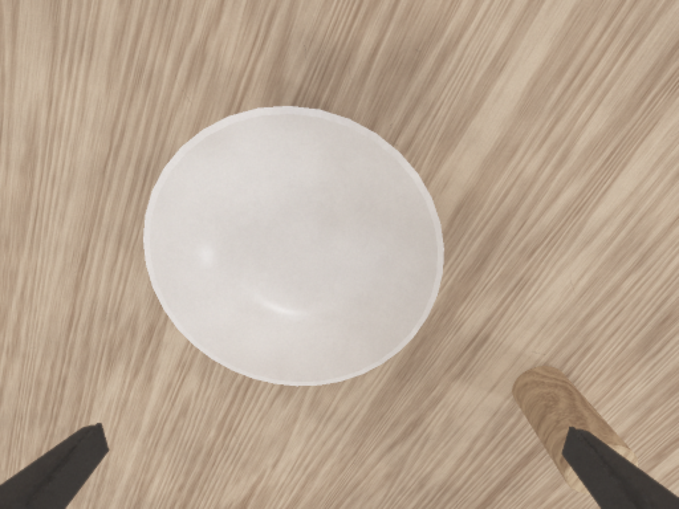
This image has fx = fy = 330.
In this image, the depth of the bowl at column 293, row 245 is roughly 0.190 meters.
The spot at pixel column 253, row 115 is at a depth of 0.140 meters.
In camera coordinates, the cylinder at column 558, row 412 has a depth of 0.189 meters.
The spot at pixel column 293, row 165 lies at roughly 0.170 meters from the camera.
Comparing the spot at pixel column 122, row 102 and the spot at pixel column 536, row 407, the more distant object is the spot at pixel column 536, row 407.
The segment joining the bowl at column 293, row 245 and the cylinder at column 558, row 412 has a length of 0.180 meters.
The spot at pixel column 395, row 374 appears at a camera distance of 0.227 meters.
